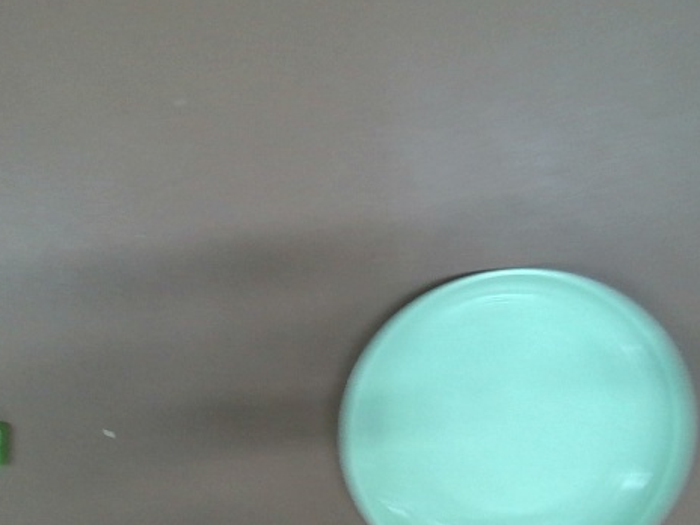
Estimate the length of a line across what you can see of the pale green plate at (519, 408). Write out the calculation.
True size ≈ 20.4 cm
Edges: (339, 439), (694, 416)
Size in the image = √((694 − 339)² + (439 − 416)²) = 356 px
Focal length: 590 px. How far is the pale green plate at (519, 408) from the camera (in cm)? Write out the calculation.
Depth = focal length × true size / size in the image = 590 × 20.4 / 356 = 33.8 cm
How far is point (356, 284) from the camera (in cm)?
34.9
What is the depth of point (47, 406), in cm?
38.0
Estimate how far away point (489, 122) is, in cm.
32.5
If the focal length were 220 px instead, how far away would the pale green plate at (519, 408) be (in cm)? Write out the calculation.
Depth = focal length × true size / size in the image = 220 × 20.4 / 356 = 12.6 cm
